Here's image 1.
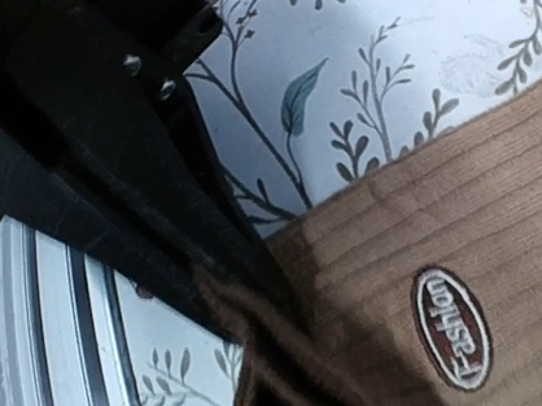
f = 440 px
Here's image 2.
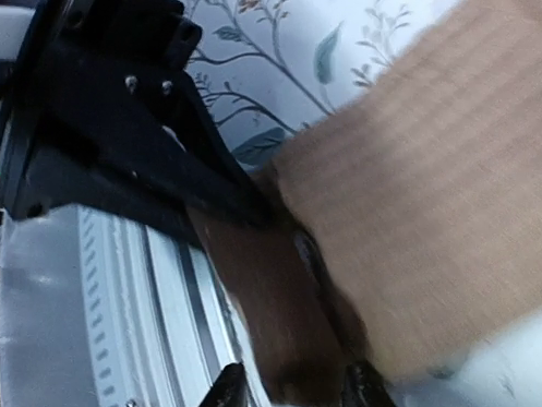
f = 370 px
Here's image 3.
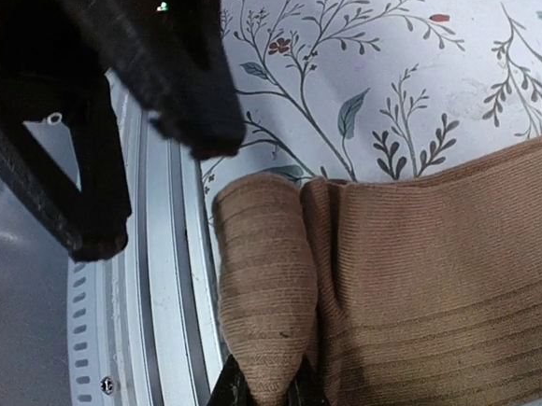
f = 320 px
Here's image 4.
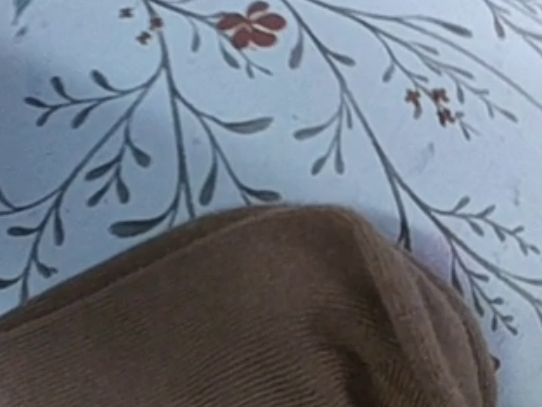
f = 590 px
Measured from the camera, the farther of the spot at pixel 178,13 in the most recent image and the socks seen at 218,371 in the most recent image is the spot at pixel 178,13 in the most recent image.
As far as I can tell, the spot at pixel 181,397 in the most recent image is 9.9 centimeters from the camera.
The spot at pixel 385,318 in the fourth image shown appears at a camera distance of 9.2 centimeters.
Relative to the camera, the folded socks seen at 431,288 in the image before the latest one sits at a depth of 9.0 centimeters.
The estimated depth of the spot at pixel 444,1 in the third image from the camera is 13.5 centimeters.
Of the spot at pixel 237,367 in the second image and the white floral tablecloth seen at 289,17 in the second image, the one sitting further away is the white floral tablecloth seen at 289,17 in the second image.
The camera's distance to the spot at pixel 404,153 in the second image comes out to 10.0 centimeters.
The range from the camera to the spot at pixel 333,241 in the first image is 11.1 centimeters.
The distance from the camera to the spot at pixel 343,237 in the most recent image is 9.9 centimeters.
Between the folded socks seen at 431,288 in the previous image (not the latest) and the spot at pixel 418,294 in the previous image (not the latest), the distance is 0.5 centimeters.
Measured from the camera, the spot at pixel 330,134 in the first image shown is 12.5 centimeters away.
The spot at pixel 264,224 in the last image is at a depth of 10.7 centimeters.
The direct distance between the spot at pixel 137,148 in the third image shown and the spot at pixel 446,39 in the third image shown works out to 20.3 centimeters.
